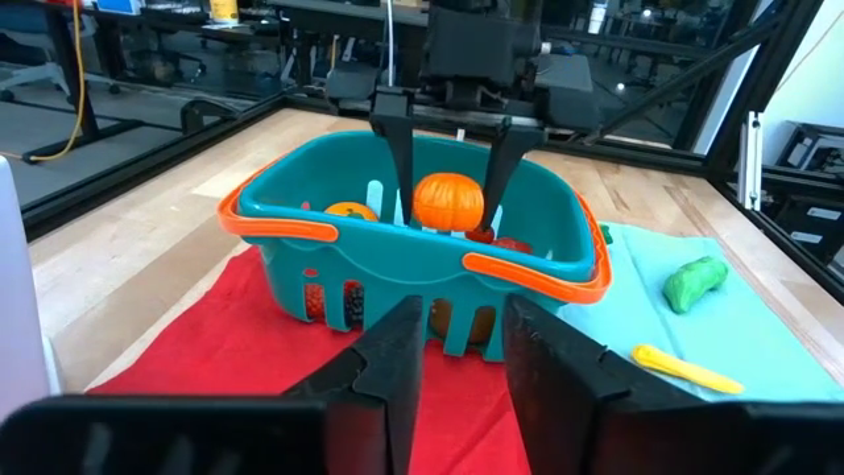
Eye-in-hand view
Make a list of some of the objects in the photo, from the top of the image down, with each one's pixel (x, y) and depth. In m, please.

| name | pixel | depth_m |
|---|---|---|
| orange toy fruit | [348, 209] | 0.345 |
| teal plastic basket | [355, 243] | 0.230 |
| green toy pepper | [691, 281] | 0.371 |
| red toy fruit | [314, 294] | 0.275 |
| light blue cloth | [731, 333] | 0.351 |
| orange toy fruit | [480, 333] | 0.269 |
| red cloth | [235, 339] | 0.278 |
| yellow plastic utensil | [646, 355] | 0.302 |
| white plastic container | [28, 374] | 0.181 |

